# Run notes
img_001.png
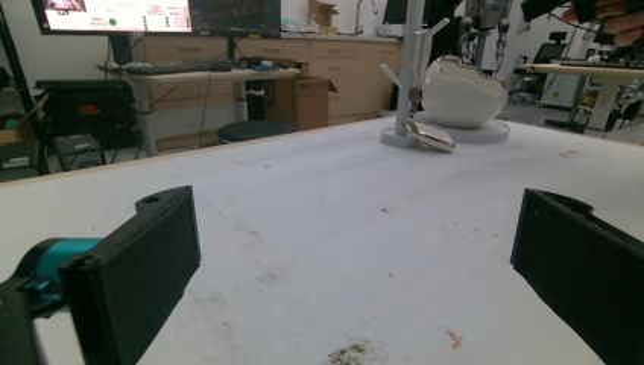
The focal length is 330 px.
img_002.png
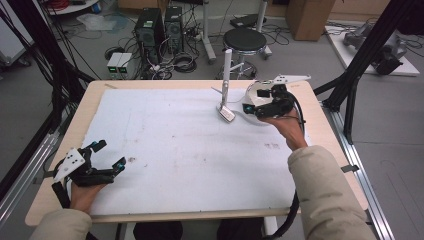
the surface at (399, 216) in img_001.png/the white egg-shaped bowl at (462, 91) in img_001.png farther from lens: white egg-shaped bowl at (462, 91) in img_001.png
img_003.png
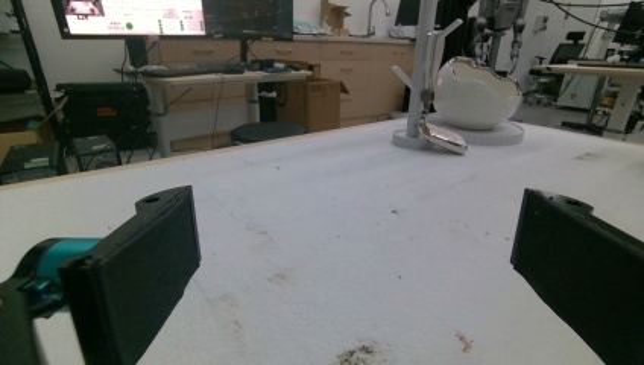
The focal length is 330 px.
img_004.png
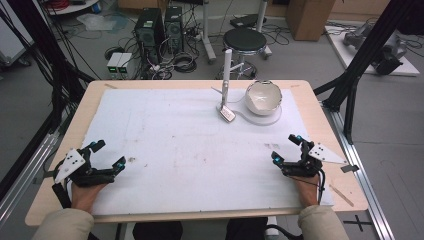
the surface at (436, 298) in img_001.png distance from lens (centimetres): 19.1
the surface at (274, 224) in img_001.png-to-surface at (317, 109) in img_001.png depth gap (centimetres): 209.3
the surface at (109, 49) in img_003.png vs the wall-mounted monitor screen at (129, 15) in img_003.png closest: wall-mounted monitor screen at (129, 15) in img_003.png
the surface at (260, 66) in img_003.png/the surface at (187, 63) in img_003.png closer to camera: surface at (260, 66) in img_003.png
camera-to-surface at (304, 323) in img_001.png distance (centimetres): 17.2
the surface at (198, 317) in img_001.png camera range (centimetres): 17.3
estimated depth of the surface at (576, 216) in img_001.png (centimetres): 7.0
